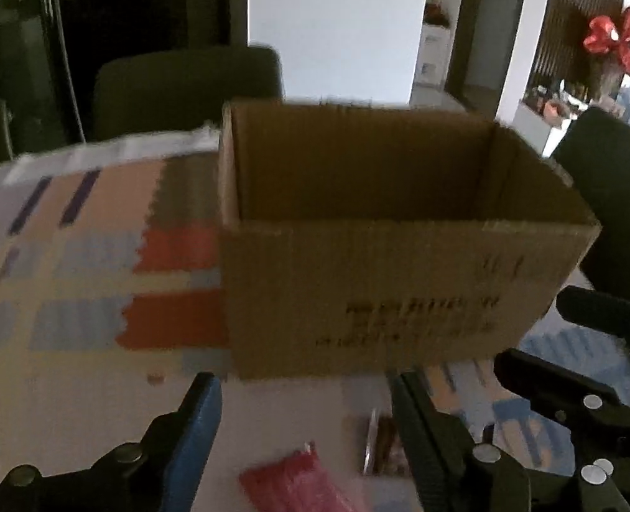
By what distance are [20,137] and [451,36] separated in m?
3.337

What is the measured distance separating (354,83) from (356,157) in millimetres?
1141

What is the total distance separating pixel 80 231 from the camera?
0.388 m

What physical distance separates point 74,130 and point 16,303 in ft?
4.577

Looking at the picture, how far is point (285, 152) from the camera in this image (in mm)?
297

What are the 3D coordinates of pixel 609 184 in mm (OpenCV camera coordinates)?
(586, -154, 587)

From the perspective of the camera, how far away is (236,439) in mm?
238

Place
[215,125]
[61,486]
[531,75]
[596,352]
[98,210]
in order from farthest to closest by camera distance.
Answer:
[531,75], [215,125], [98,210], [596,352], [61,486]

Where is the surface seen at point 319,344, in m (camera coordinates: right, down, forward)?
(0.003, 0.057, 0.242)

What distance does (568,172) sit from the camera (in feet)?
2.190

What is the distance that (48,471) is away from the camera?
0.640 ft

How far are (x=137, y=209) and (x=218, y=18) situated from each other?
3.655 ft

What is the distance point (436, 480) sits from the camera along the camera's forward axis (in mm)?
73

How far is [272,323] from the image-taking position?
0.218 m

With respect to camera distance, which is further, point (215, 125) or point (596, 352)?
point (215, 125)

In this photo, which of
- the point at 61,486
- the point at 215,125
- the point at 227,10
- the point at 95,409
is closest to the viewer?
the point at 61,486

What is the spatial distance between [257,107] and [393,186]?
138 millimetres

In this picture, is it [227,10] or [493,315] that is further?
[227,10]

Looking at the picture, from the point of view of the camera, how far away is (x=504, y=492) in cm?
6.0

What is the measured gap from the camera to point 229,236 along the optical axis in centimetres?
16.8

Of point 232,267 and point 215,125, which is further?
point 215,125

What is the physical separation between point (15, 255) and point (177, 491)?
0.436 meters

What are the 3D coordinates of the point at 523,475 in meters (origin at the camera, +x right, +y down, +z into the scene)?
(0.046, 0.046, 0.063)
